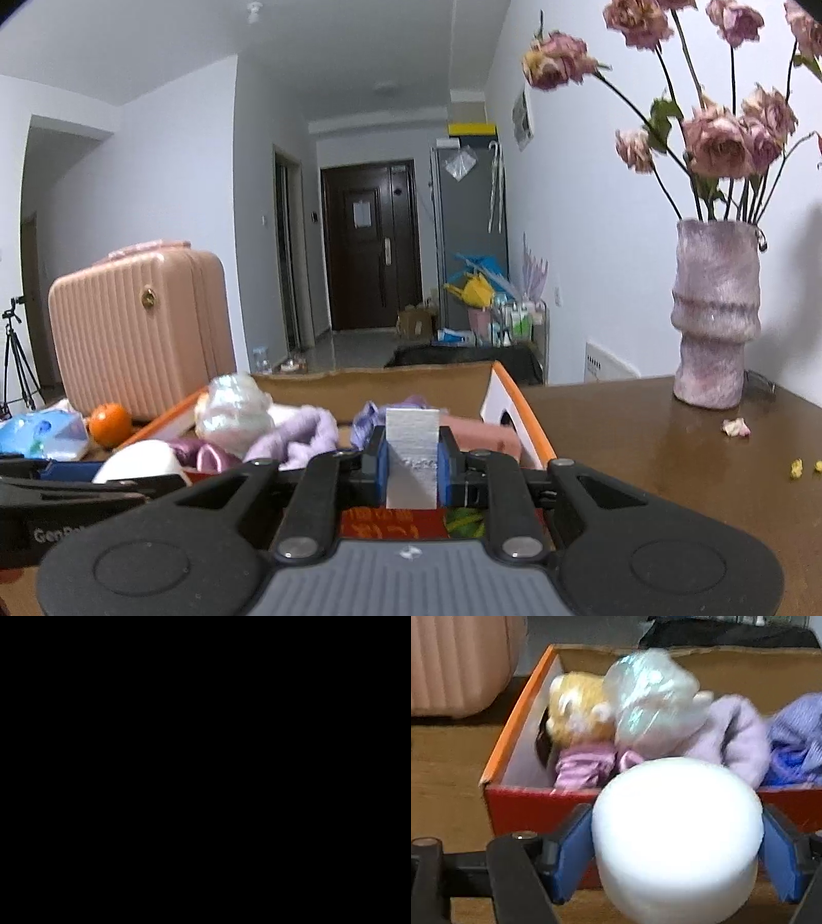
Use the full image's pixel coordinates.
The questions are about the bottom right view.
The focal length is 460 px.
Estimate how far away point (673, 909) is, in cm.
12.0
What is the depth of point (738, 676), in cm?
42.9
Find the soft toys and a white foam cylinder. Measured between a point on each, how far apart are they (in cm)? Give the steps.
Soft toys: at (657, 715), depth ≈ 25.8 cm
White foam cylinder: at (676, 838), depth ≈ 12.5 cm
Offset across the image ≈ 3.3 cm
Depth offset = 25.8 − 12.5 = 13.3 cm
Distance = √(offset across the image² + depth offset²) = √(3.3² + 13.3²) = 13.7 cm
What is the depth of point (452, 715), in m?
0.40
